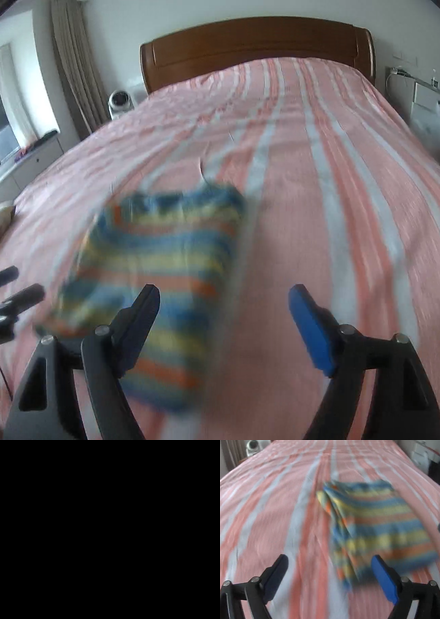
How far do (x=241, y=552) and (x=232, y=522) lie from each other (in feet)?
0.330

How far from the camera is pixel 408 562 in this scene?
0.142m

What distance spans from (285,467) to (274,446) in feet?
2.945

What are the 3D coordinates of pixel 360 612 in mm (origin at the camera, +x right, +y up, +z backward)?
(36, -98, -105)

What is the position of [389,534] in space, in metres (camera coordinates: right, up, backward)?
(0.102, -0.009, -0.178)

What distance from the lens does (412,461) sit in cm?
99.3

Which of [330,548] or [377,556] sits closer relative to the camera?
[377,556]

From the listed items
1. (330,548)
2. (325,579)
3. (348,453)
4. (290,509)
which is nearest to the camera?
(325,579)

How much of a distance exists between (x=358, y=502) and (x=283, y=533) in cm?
16.0

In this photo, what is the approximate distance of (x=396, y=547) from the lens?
160 millimetres

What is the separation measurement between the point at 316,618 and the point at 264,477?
0.414 meters

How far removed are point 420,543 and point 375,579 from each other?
11.6 cm

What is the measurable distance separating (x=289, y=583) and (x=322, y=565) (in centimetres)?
5.1

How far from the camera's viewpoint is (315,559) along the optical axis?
0.151 metres

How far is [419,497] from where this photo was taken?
11.05 inches

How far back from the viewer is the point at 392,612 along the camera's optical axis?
4.0 cm

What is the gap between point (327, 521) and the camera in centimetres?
19.6

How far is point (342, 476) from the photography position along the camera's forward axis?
1.049 feet

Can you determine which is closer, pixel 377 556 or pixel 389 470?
pixel 377 556

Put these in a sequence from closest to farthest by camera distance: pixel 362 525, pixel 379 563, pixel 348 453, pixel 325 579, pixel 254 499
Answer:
pixel 379 563
pixel 325 579
pixel 362 525
pixel 254 499
pixel 348 453

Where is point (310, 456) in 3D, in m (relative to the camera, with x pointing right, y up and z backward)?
(-0.100, 0.367, -0.479)

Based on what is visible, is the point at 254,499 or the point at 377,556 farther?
the point at 254,499

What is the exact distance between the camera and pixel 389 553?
0.153m
